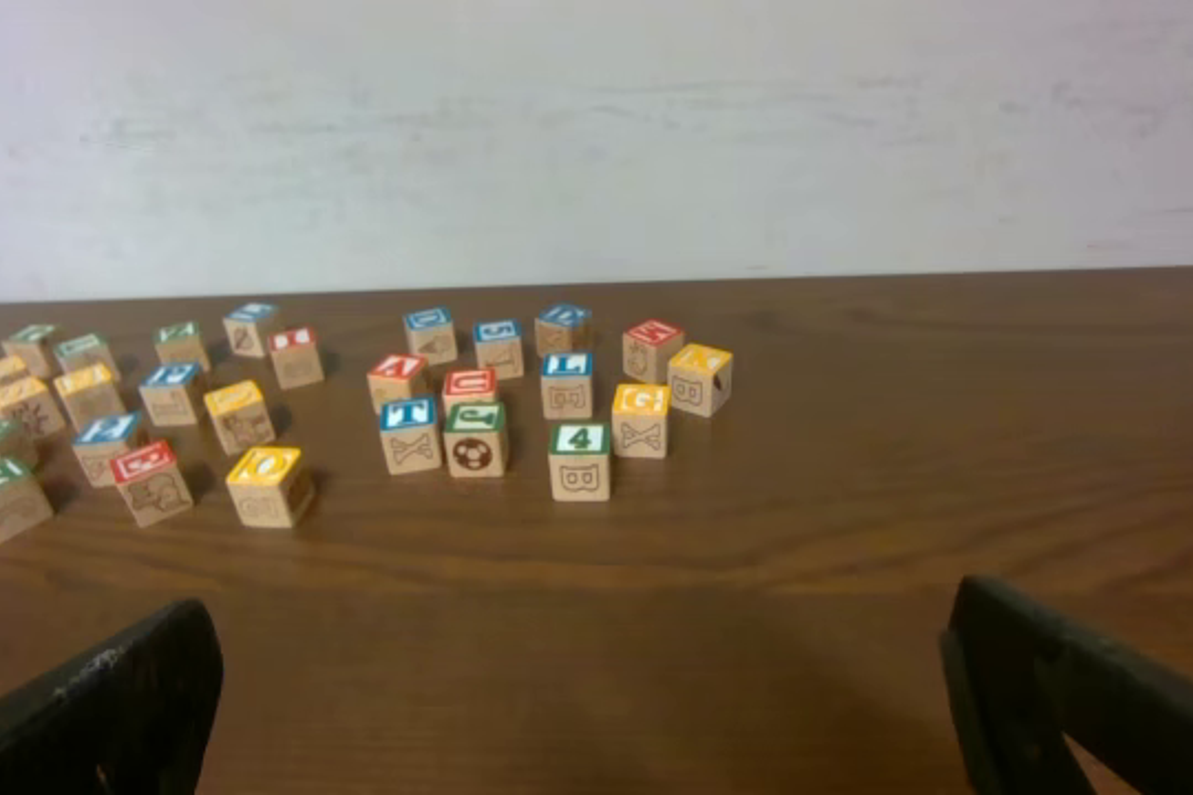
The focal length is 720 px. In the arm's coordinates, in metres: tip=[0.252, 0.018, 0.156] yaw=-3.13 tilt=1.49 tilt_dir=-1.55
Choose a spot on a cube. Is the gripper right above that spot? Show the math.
Cube: at (699, 367)
Going straight down, the gripper lands: below the image
Gap right in the image ≈ 0.068 m
Gap up in the image ≈ 0.315 m
Image right, in the arm's axes = (cos(yaw), sin(yaw)) = (cos(-3.13), sin(-3.13)) = (-1.000, -0.012)
Image up, in the arm's axes = (-sin(yaw), cos(yaw)) = (0.012, -1.000)
Move = gap right × image right + gap up × image up = 0.068 × (-1.000, -0.012) + 0.315 × (0.012, -1.000) = (-0.064, -0.316) m
Goal = tip + move = (0.252, 0.018) + (-0.064, -0.316) = (0.188, -0.298) m
Length of the move = √((-0.064)² + (-0.316)²) = 0.322 m
Lined up (within 0.02 m)? 0.322 ≥ 0.02, so no
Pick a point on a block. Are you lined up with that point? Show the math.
Block: at (268, 482)
Going straight down, the gripper lands: below the image
Gap right in the image ≈ -0.159 m
Gap up in the image ≈ 0.223 m
Image right, in the arm's axes = (cos(yaw), sin(yaw)) = (cos(-3.13), sin(-3.13)) = (-1.000, -0.012)
Image up, in the arm's axes = (-sin(yaw), cos(yaw)) = (0.012, -1.000)
Move = gap right × image right + gap up × image up = -0.159 × (-1.000, -0.012) + 0.223 × (0.012, -1.000) = (0.162, -0.221) m
Goal = tip + move = (0.252, 0.018) + (0.162, -0.221) = (0.414, -0.203) m
Length of the move = √(0.162² + (-0.221)²) = 0.274 m
Lined up (within 0.02 m)? 0.274 ≥ 0.02, so no
